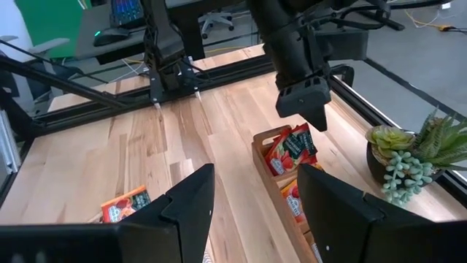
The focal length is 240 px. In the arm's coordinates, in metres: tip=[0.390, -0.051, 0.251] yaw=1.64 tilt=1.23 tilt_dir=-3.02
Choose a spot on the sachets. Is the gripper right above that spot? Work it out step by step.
Sachets: pixel (292, 149)
Spot straight below the gripper: below the image
Offset right in the image ≈ 0.045 m
Offset up in the image ≈ 0.187 m
Image right, in the arm's axes = (cos(yaw), sin(yaw)) = (cos(1.64), sin(1.64)) = (-0.069, 0.998)
Image up, in the arm's axes = (-sin(yaw), cos(yaw)) = (-0.998, -0.069)
Move = offset right × image right + offset up × image up = 0.045 × (-0.069, 0.998) + 0.187 × (-0.998, -0.069) = (-0.190, 0.032) m
Target = tip + move = (0.390, -0.051) + (-0.190, 0.032) = (0.200, -0.019) m
Length of the move = √((-0.190)² + 0.032²) = 0.193 m
Lined up (within 0.02 m)? 0.193 ≥ 0.02, so no
